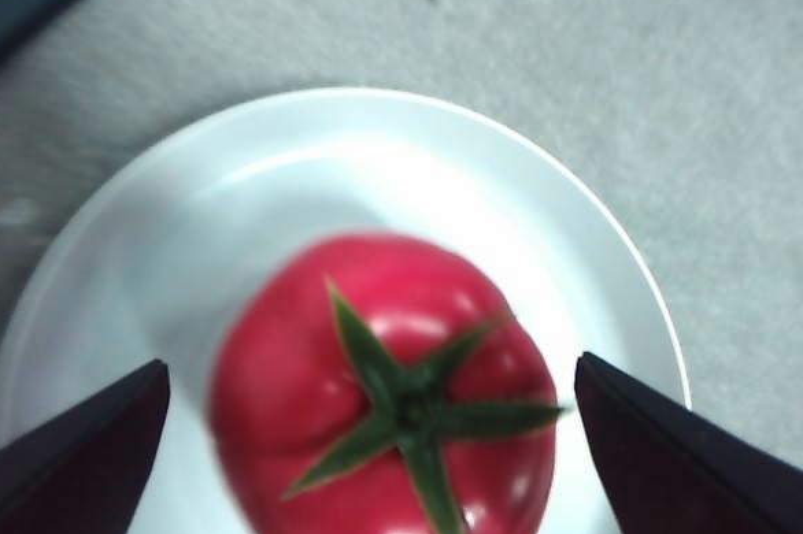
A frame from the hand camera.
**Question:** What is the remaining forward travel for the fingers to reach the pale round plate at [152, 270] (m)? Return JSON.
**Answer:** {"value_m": 0.055}

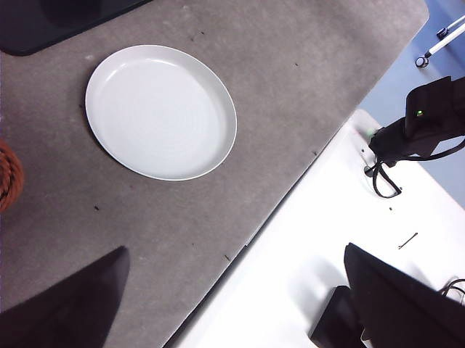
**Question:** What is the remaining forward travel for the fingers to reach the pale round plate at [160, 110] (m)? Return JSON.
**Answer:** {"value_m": 0.318}

